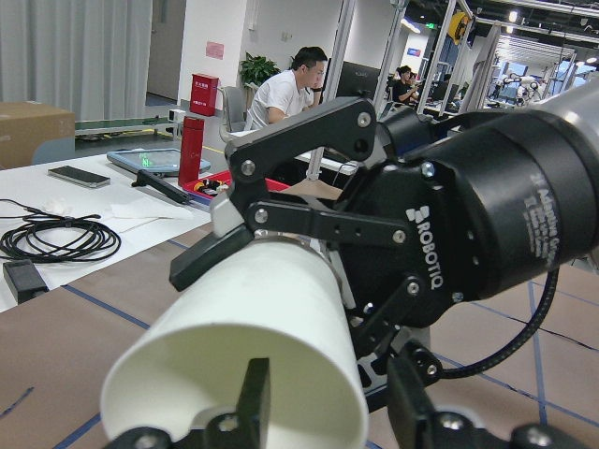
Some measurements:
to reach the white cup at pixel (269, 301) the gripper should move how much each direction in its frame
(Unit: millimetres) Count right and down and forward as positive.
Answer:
-22, -38, -26
